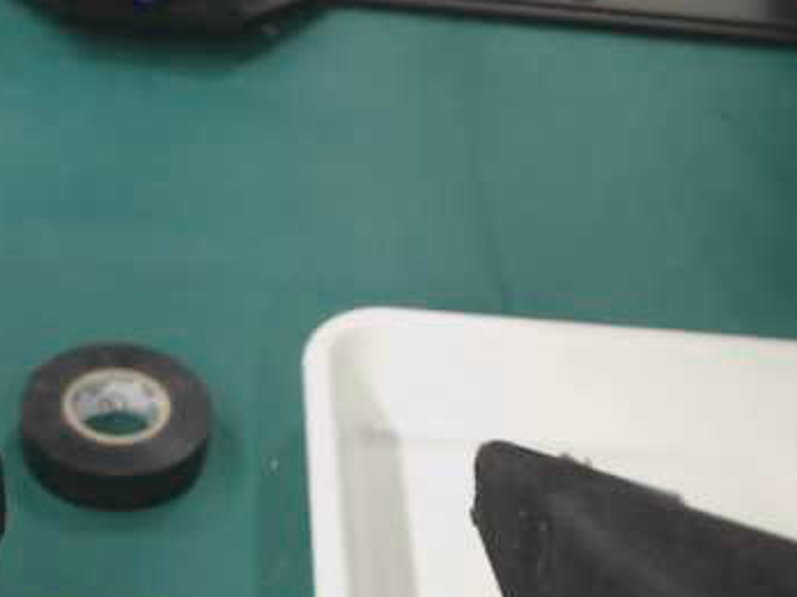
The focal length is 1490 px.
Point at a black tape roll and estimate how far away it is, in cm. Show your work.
Location: (113, 414)
Opposite edges: (21, 427), (210, 427)
Size in the image = 210 - 21 = 189 px
Physical size ≈ 6.3 cm
Depth = focal length · physical size / size in the image = 1490 · 6.3 / 189 = 49.7 cm
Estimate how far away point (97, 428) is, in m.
0.521
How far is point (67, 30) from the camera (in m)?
0.720
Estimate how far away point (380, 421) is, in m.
0.535
